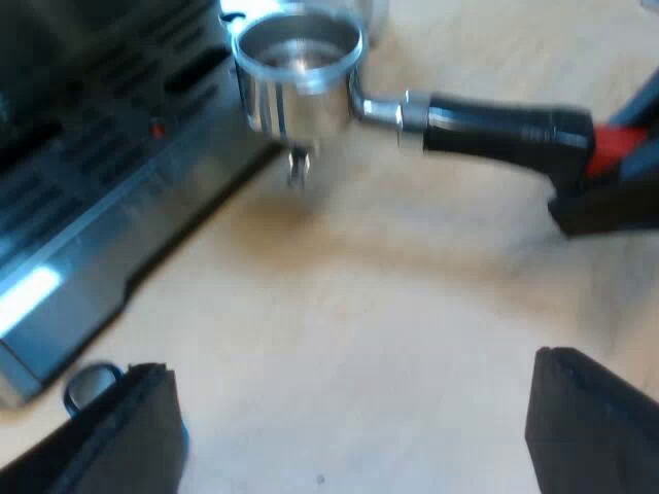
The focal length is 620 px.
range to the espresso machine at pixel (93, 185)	0.34 m
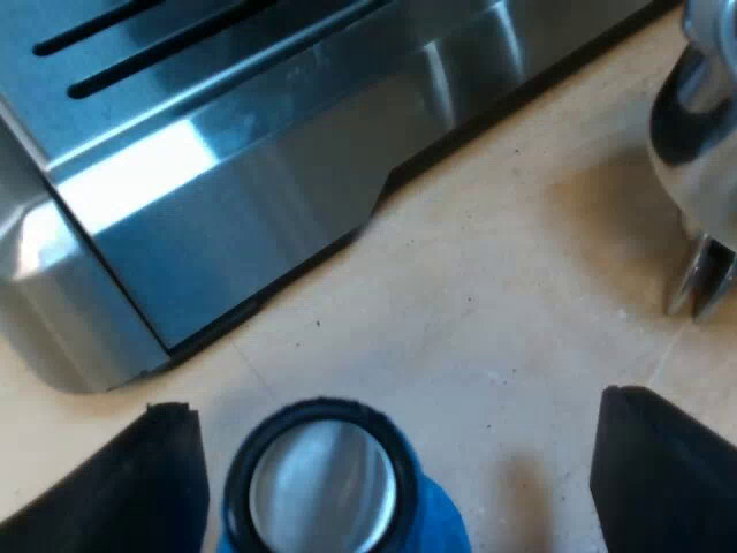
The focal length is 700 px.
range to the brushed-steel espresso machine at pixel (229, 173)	0.14 m
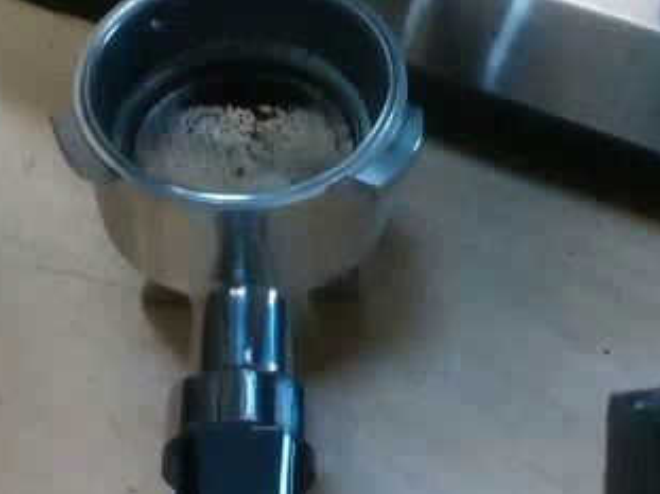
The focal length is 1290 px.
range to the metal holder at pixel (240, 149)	0.25 m
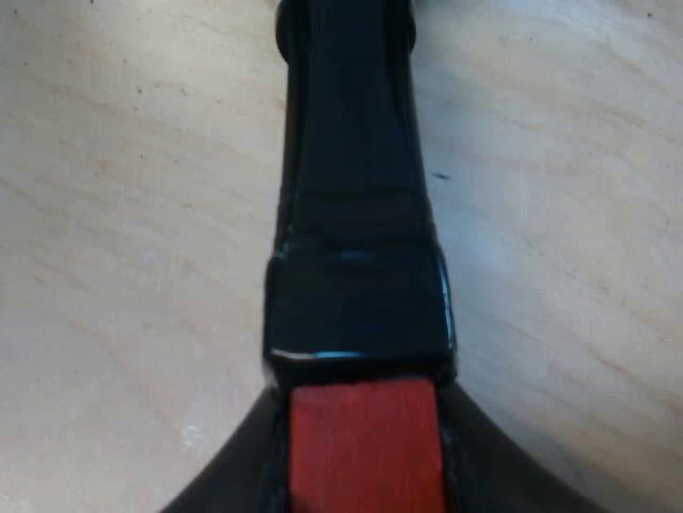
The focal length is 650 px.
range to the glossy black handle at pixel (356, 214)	0.09 m
